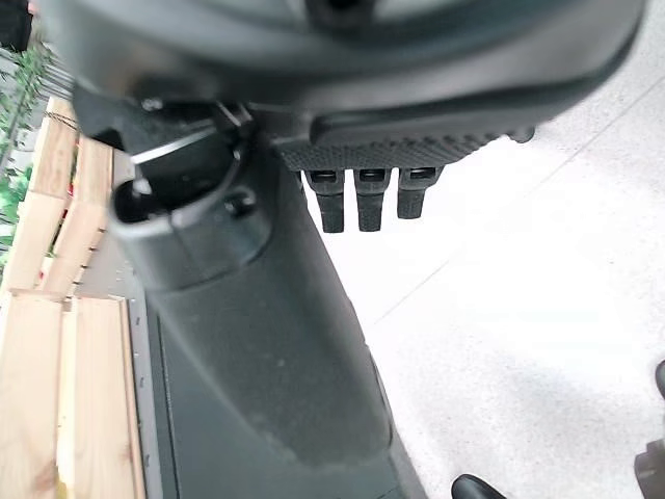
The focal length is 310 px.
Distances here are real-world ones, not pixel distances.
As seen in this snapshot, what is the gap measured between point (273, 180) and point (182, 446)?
0.410 m

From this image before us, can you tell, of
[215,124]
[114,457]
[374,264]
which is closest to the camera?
[215,124]

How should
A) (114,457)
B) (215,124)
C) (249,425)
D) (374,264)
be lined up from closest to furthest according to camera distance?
(215,124), (249,425), (114,457), (374,264)

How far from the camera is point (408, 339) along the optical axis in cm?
61.4

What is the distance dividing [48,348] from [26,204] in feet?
1.296

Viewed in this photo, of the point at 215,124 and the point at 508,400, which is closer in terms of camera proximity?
the point at 215,124

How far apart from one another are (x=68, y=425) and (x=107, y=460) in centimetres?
6.0

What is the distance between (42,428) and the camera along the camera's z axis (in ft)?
1.096

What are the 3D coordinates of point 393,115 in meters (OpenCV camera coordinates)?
(0.011, -0.026, 0.057)

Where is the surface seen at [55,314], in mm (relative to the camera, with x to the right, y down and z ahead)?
(-375, 77, 428)

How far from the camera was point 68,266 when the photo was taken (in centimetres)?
72.6

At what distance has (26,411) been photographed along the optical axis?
338mm

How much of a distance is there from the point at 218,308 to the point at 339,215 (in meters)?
0.112

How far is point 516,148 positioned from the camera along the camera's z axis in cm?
55.8

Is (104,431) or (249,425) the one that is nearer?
(249,425)

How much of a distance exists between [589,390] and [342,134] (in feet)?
1.862

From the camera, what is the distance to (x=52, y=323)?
0.418m

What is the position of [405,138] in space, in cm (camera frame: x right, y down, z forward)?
(1.6, -2.5, 6.6)

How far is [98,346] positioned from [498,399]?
601 mm

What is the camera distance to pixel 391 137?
64 millimetres

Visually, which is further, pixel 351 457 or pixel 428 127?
pixel 351 457

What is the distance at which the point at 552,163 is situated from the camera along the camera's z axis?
1.700 feet

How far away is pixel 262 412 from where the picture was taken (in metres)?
0.072
